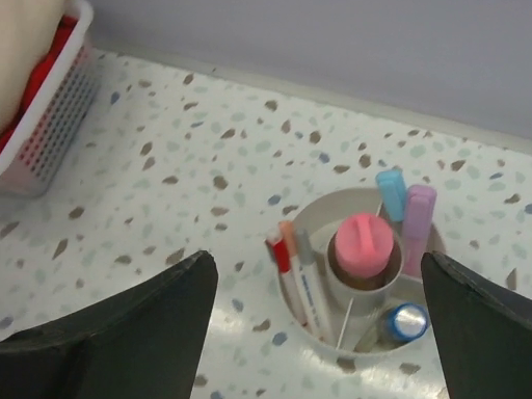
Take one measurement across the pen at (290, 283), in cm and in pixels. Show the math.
Actual span ≈ 8.0 cm
Edge pixels: (271, 230), (305, 322)
Span in pixels = √((305 − 271)² + (322 − 230)²) = 98 px
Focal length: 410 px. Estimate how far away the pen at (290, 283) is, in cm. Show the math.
Depth = focal length × actual span / span in pixels = 410 × 8.0 / 98 = 33.5 cm
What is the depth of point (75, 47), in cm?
45.6
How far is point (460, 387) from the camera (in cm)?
11.2
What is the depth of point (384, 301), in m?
0.34
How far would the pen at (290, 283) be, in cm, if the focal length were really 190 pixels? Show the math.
Depth = focal length × actual span / span in pixels = 190 × 8.0 / 98 = 15.5 cm
